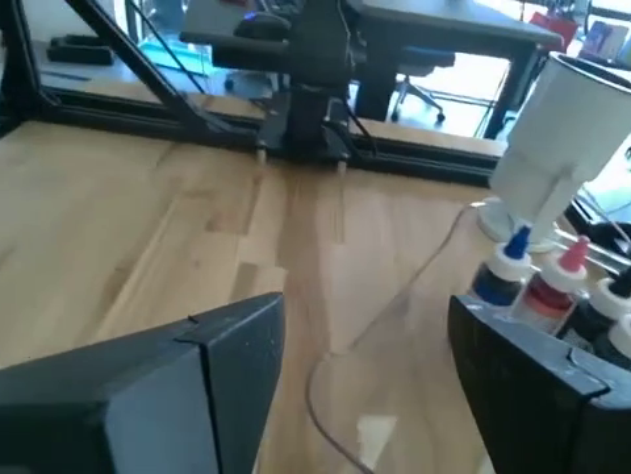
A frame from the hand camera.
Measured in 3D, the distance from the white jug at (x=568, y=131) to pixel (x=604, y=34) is 204.7 centimeters.
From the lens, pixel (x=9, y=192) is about 43.9 centimeters away.
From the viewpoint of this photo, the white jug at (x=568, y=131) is 39.7 centimeters away.
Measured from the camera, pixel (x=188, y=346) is 6.3 centimeters away.
